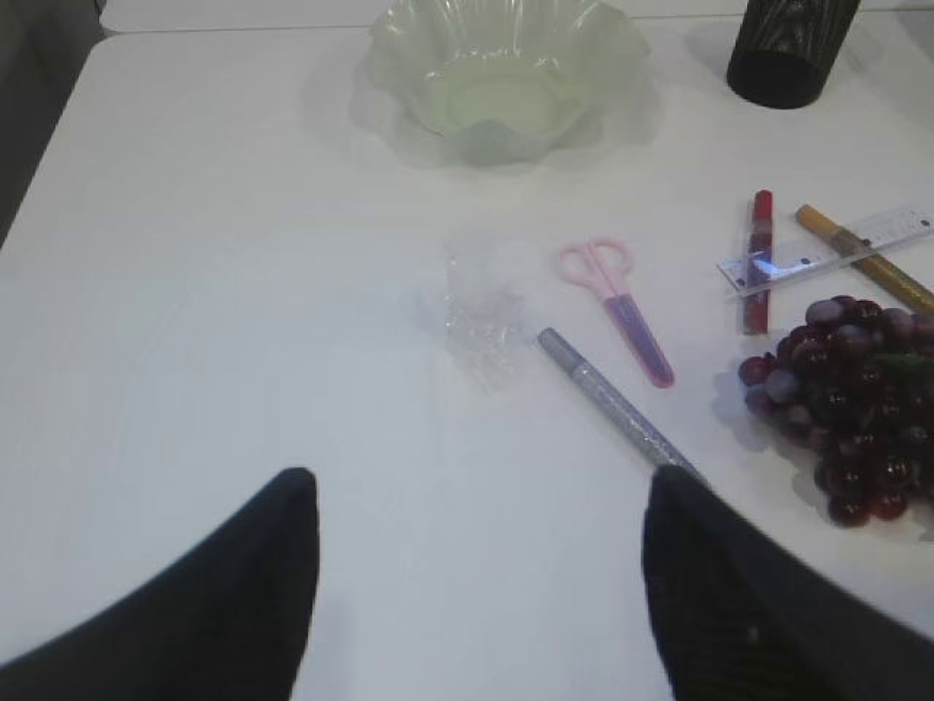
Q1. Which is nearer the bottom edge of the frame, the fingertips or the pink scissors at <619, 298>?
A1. the fingertips

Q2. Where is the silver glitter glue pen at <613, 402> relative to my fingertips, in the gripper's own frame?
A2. 3.1 inches to the right, 4.4 inches down and 10.3 inches forward

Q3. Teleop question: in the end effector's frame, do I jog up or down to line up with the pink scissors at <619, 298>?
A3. down

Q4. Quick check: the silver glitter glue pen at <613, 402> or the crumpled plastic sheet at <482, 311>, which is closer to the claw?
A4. the silver glitter glue pen

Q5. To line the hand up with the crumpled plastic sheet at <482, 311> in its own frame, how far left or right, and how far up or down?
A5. 0.2 inches to the right and 3.3 inches down

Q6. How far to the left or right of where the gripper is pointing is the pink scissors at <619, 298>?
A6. 3.6 inches to the right

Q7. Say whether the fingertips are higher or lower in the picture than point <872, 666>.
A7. higher

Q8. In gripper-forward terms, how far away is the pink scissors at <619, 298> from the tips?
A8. about 13.2 inches

